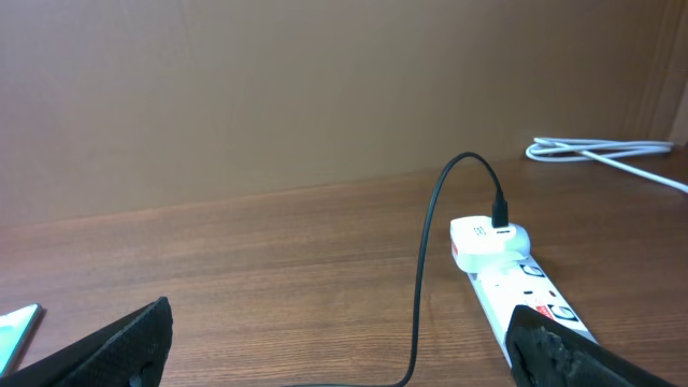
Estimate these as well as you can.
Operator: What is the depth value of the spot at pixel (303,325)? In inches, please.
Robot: Somewhere near 13.4in.
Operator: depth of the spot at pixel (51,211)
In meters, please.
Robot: The depth is 0.663m.
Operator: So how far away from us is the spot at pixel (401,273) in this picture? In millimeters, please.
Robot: I'd estimate 390mm.
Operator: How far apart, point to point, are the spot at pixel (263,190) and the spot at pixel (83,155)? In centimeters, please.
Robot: The distance is about 32.2cm.
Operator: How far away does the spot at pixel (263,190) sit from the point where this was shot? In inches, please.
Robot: Its depth is about 25.4in.
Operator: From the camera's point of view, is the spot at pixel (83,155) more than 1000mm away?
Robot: Nope.
